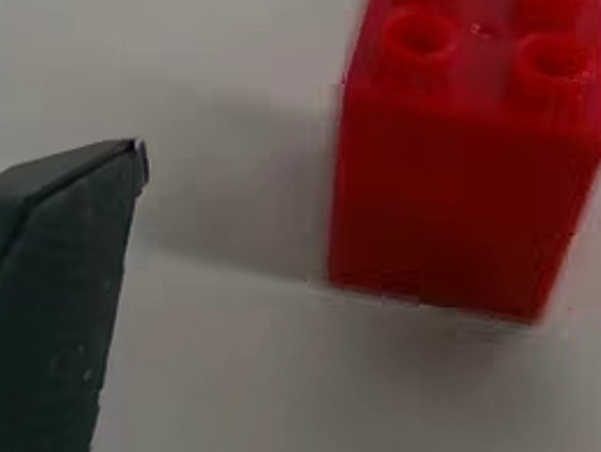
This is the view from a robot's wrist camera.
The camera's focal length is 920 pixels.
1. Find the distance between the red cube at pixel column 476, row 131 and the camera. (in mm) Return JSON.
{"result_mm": 105}
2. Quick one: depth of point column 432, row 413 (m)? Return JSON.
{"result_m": 0.123}
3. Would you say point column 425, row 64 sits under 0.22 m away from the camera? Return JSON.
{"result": true}
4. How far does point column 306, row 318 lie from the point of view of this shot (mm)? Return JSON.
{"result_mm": 132}
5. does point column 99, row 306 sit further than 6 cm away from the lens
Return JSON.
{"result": true}
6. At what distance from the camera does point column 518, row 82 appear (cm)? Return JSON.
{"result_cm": 10.3}
